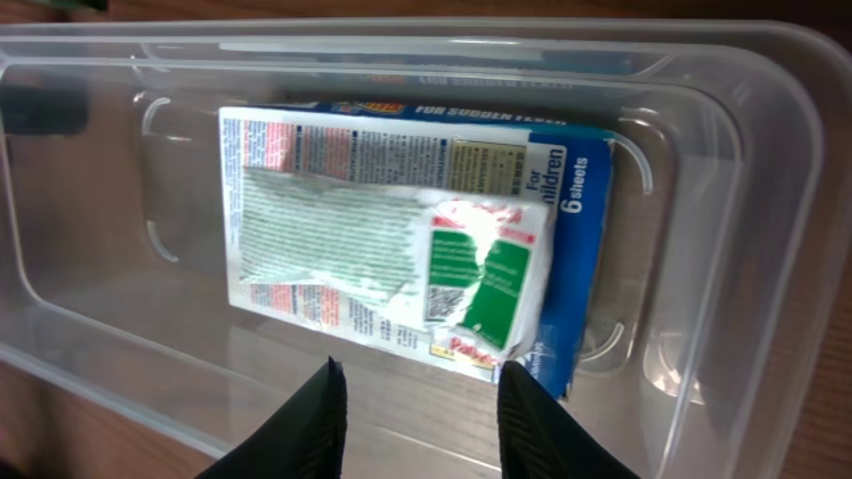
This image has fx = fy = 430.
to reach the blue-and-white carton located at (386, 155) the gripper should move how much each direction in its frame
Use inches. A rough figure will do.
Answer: left: 1, then up: 1, then forward: 4
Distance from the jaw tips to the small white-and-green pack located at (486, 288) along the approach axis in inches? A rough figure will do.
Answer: 2
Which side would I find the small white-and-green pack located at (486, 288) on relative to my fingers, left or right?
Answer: right
